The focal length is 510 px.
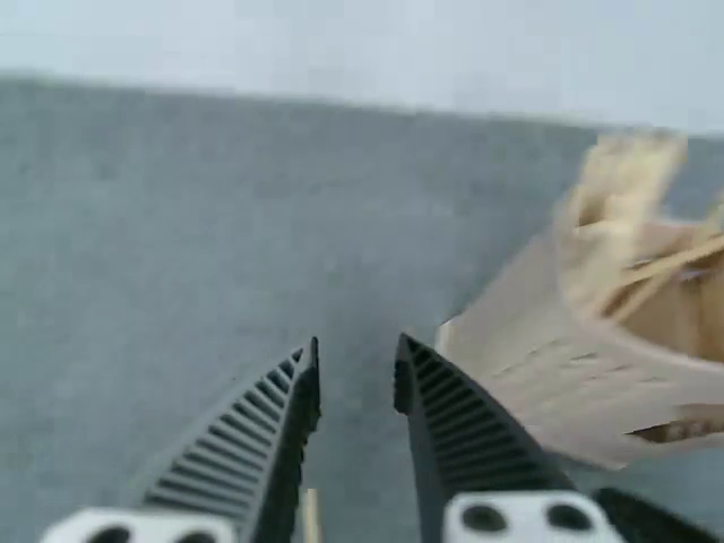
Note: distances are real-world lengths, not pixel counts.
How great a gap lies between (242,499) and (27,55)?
41.5cm

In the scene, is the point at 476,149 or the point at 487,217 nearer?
the point at 487,217

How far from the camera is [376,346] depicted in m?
0.34

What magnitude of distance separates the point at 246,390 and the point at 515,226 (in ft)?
1.19

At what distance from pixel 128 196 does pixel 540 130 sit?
1.224 ft

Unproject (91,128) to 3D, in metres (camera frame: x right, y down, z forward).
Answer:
(-0.200, -0.107, 0.381)

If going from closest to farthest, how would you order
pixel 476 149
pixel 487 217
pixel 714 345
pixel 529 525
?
pixel 529 525 < pixel 714 345 < pixel 487 217 < pixel 476 149

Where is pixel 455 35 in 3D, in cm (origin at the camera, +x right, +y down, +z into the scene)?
(7.6, -18.9, 41.0)

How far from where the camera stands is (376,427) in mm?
318

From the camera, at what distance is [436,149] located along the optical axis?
45.2cm

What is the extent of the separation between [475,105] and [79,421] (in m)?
0.40

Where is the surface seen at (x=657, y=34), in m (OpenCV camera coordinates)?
(0.255, -0.204, 0.438)

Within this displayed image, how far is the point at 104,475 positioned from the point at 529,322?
232 mm

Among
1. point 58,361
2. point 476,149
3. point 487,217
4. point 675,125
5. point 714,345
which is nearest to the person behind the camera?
point 714,345

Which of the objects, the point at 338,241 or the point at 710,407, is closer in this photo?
the point at 710,407

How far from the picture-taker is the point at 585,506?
73mm

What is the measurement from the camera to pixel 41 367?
0.953 ft

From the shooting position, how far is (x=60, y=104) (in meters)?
0.39

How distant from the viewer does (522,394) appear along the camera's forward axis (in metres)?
0.28

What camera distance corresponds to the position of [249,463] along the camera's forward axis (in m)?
0.09

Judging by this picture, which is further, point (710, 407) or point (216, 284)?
point (216, 284)

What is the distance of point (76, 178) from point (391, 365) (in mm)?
254

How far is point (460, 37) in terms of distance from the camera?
412 mm
